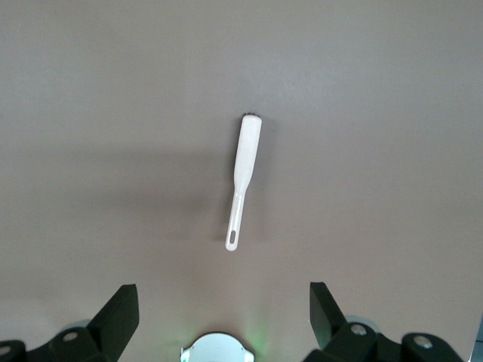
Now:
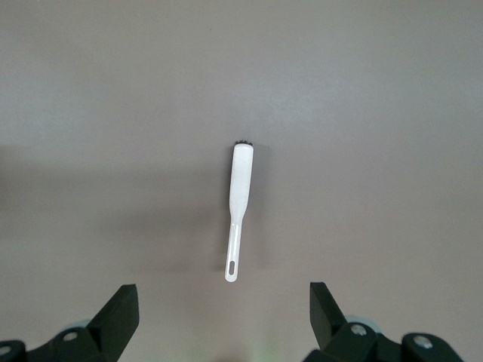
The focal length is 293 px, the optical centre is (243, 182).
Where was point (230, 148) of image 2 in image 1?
[238, 119]
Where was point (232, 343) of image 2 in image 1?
[227, 309]
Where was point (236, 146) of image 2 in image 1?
[244, 118]
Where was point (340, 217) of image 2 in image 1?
[341, 195]
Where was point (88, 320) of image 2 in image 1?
[88, 280]
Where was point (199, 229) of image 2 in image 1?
[202, 198]
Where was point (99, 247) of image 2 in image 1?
[101, 210]
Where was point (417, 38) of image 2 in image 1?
[434, 19]
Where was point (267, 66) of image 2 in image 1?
[281, 38]
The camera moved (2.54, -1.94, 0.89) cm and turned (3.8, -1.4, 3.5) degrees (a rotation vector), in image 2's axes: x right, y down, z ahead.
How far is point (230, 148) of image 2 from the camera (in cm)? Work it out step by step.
In image 1: (238, 119)
Lens distortion: small
Corrected for the turn = (238, 119) rotated by (-3.8, 1.4, -3.5) degrees = (242, 139)
Shift in x = 242 - 230 = 12 px
Pixels from centre = 242 - 243 = -1 px
Depth = (focal length × move right - pixels from centre × move ahead) / shift = (293 × 2.54 - (-1) × 0.89) / 12 = (744.22 - (-0.89)) / 12 = 745.11 / 12 = 62.1 cm
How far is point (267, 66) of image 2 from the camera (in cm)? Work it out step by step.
In image 1: (281, 38)
Lens distortion: small
Corrected for the turn = (281, 38) rotated by (-3.8, 1.4, -3.5) degrees = (279, 59)
Shift in x = 279 - 267 = 12 px
Pixels from centre = 279 - 243 = 36 px
Depth = (focal length × move right - pixels from centre × move ahead) / shift = (293 × 2.54 - 36 × 0.89) / 12 = (744.22 - 32.04) / 12 = 712.18 / 12 = 59.3 cm
